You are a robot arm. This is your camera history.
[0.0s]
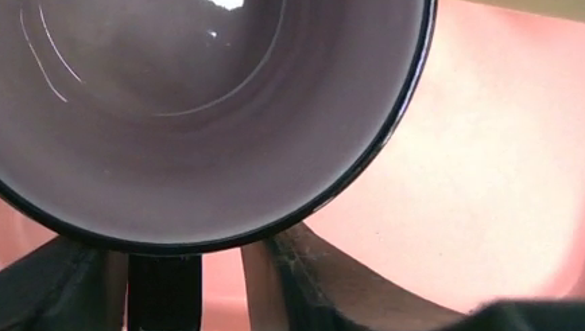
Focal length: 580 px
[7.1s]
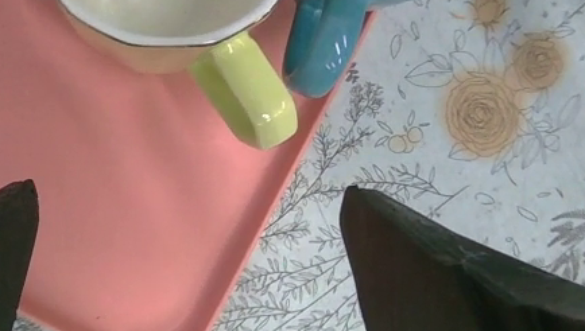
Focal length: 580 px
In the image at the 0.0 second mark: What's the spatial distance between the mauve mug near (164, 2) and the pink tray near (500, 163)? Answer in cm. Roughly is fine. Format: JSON {"value_cm": 15}
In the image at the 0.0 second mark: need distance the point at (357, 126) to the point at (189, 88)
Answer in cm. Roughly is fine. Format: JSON {"value_cm": 4}
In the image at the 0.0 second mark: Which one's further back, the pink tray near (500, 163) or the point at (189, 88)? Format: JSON {"value": "pink tray near (500, 163)"}
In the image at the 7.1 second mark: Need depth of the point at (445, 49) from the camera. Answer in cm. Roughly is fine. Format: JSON {"value_cm": 31}
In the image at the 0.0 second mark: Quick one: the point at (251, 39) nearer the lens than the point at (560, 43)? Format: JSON {"value": true}
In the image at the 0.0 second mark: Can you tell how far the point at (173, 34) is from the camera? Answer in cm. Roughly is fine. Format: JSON {"value_cm": 11}
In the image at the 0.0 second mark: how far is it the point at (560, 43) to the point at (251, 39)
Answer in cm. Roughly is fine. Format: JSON {"value_cm": 14}
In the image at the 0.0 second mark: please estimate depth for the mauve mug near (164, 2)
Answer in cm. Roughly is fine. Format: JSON {"value_cm": 10}
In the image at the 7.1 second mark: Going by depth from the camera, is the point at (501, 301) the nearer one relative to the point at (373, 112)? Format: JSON {"value": true}
